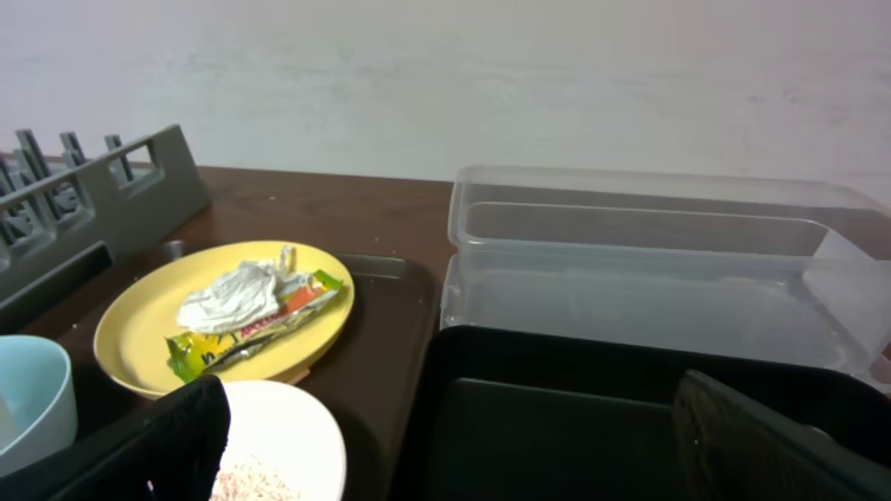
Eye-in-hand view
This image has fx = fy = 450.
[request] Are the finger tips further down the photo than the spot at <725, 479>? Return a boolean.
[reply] False.
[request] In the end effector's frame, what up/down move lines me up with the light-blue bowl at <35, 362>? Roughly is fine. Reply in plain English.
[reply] Move the gripper 10 cm down.
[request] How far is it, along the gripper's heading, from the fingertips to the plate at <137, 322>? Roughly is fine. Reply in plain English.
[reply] 22 cm from the fingertips.
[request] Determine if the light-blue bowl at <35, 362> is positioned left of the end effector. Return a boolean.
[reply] true
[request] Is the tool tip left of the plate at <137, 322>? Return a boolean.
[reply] false
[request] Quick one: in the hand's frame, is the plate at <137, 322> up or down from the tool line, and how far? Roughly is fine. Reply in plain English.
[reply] Shift 13 cm down.
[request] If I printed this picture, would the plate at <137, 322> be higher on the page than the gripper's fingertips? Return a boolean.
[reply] True.
